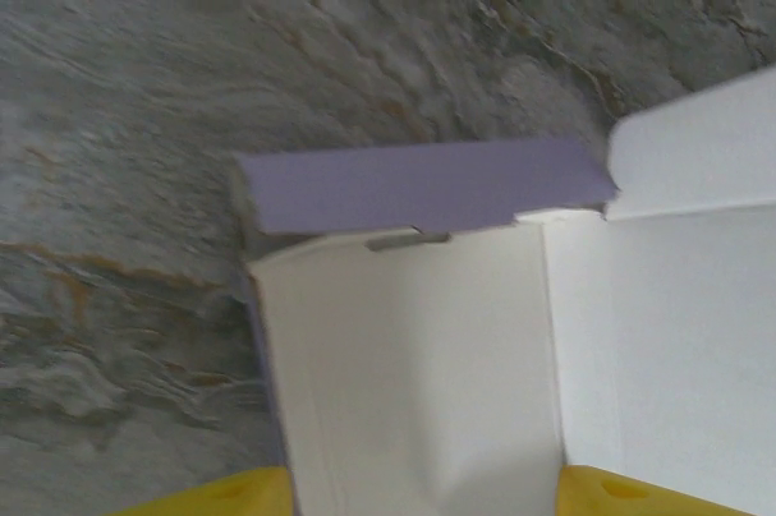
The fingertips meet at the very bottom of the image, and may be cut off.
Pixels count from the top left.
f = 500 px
**Question:** How long is a straight line from the fingertips to the paper box at (476,332)? Round it.
**Answer:** 6 inches

